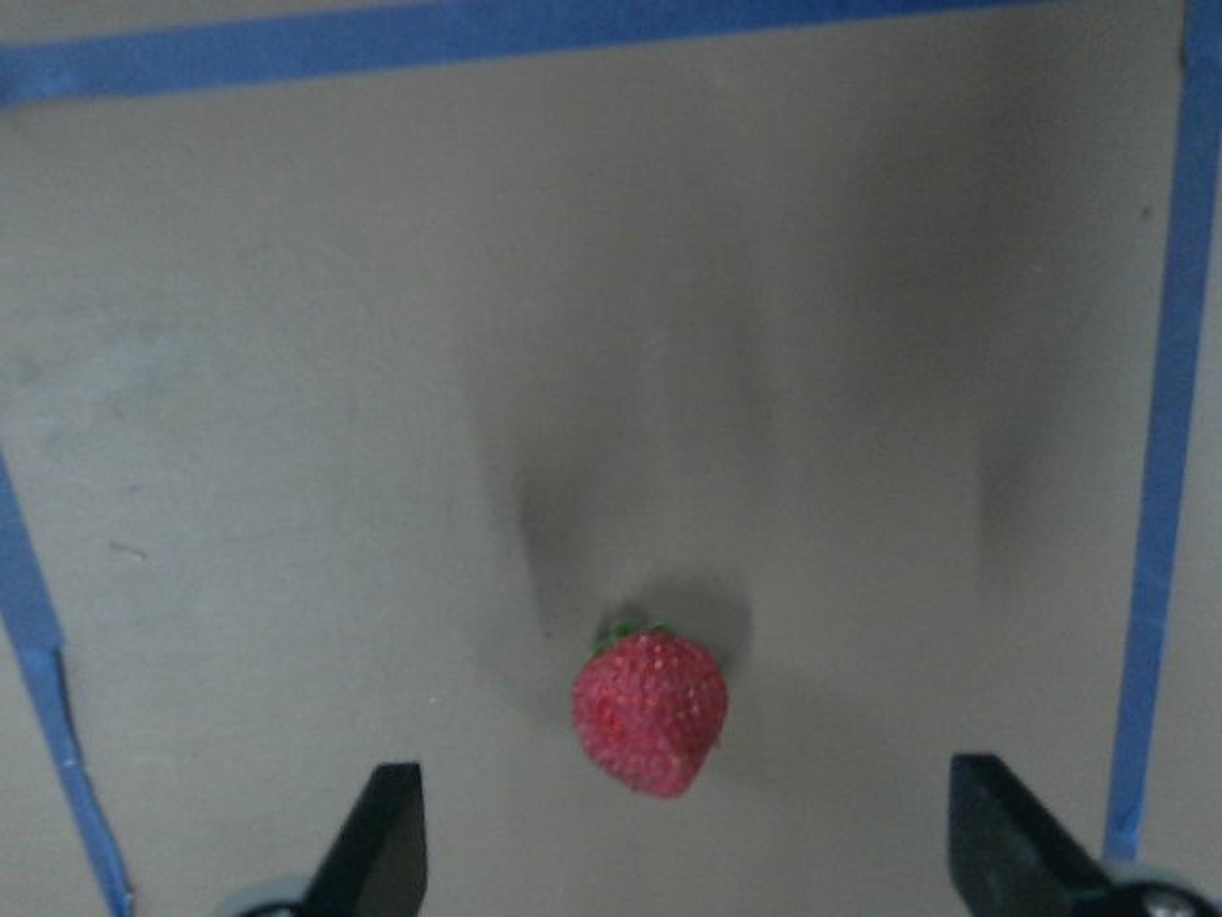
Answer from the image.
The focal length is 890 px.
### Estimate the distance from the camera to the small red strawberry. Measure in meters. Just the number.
0.169

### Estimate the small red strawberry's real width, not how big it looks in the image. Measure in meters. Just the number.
0.029

